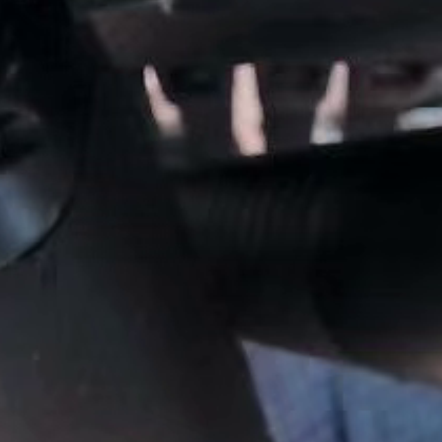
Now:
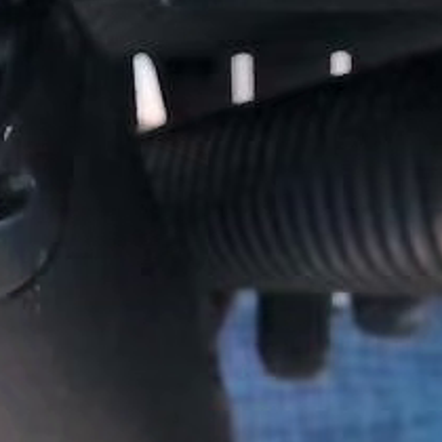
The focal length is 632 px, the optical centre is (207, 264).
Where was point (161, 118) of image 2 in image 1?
hidden
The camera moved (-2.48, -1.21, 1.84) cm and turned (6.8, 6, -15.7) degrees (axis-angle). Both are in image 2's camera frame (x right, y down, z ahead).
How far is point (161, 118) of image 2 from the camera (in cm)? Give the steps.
Same point in image 1: hidden, so can't triangulate
Estimated depth ≈ 10.2 cm
